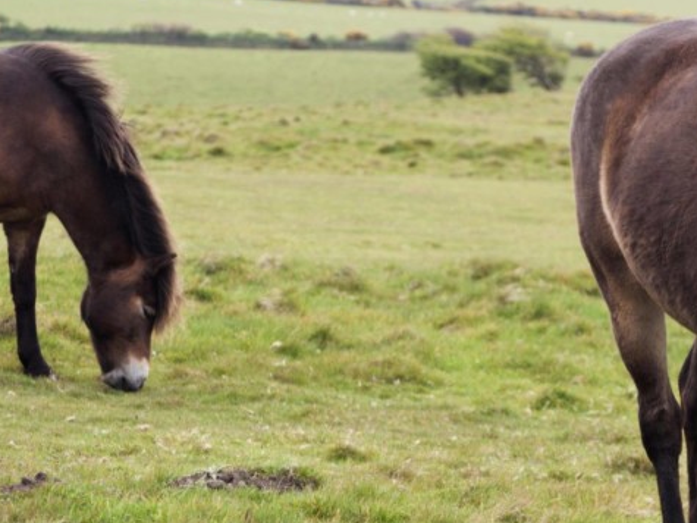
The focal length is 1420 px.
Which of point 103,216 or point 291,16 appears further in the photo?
point 291,16

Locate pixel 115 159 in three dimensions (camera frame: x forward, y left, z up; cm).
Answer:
(1241, 197, 87)

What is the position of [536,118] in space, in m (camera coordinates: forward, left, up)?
(43.45, -5.77, 4.41)

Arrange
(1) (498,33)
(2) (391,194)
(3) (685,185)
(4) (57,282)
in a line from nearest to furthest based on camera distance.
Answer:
(3) (685,185), (4) (57,282), (2) (391,194), (1) (498,33)

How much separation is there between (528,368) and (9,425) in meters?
6.81

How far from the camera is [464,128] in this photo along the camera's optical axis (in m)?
38.6

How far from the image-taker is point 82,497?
6.91m

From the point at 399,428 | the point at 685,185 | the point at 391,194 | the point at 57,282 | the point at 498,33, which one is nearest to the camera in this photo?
the point at 685,185

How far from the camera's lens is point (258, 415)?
39.8ft

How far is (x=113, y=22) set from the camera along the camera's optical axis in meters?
59.6

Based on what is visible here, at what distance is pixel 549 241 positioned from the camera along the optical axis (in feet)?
76.3

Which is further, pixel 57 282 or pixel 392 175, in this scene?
pixel 392 175

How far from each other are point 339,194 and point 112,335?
15.0 metres

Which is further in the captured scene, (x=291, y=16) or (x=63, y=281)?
(x=291, y=16)

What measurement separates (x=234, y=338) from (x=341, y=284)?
3.03 metres

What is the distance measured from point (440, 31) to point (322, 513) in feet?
202

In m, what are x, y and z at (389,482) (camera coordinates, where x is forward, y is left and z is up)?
(8.91, -0.26, -1.38)

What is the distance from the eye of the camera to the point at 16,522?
632cm

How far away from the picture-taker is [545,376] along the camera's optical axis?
15.3m

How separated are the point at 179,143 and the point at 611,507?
24105 mm

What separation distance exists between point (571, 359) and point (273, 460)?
7.36 m

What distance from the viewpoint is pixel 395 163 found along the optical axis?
32.8 meters

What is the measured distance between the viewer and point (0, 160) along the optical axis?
12487 mm
